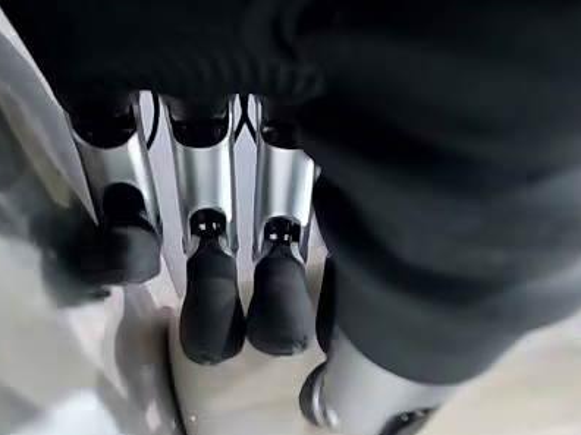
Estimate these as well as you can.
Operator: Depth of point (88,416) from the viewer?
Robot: 3.2in.
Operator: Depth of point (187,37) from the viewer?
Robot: 2.6in.
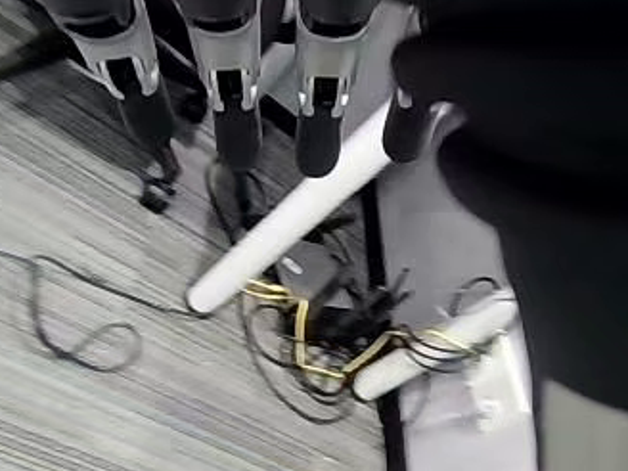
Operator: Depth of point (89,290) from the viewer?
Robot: 31.5in.
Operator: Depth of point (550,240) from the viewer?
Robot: 2.6in.
